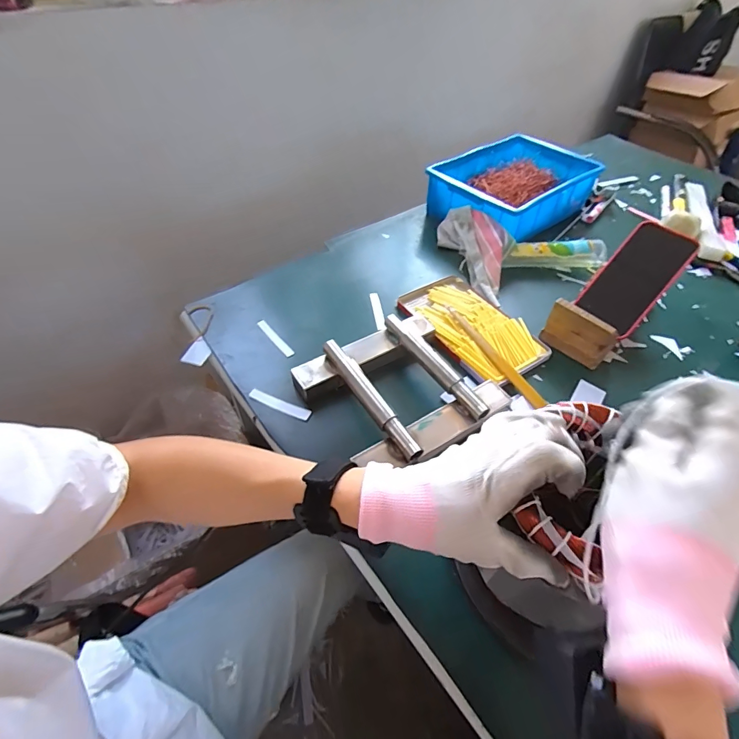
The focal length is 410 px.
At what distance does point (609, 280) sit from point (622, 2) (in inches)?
51.71

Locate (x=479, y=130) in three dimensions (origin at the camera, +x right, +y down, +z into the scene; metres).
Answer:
(0.364, -0.786, 1.360)

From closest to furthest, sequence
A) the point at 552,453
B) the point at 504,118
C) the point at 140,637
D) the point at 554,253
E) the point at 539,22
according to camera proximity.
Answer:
the point at 552,453 < the point at 140,637 < the point at 554,253 < the point at 539,22 < the point at 504,118

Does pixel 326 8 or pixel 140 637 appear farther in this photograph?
pixel 326 8

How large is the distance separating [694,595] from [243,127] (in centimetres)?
128.3

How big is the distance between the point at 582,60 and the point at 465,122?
0.445 m

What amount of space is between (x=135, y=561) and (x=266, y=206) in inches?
44.22

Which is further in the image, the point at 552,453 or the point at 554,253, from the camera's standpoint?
the point at 554,253

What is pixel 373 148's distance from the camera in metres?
1.278

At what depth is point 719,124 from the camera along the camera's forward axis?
1.362 metres

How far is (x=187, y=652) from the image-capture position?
470 mm

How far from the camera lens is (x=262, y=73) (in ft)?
3.074

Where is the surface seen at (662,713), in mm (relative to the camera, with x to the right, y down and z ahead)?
(107, 126, 151)

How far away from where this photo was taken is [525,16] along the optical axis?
1139 millimetres

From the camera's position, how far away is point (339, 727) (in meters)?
0.858

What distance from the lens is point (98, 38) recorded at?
0.705 meters

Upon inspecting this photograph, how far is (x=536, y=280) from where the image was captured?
2.201 feet

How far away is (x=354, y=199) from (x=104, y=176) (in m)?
0.736

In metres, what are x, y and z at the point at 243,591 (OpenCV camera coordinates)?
(-0.158, 0.278, 0.518)

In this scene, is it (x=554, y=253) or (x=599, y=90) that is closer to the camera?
(x=554, y=253)

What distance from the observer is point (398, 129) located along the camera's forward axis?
4.066 feet

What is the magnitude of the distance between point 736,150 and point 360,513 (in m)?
1.903

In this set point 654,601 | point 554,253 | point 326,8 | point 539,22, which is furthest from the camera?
point 539,22
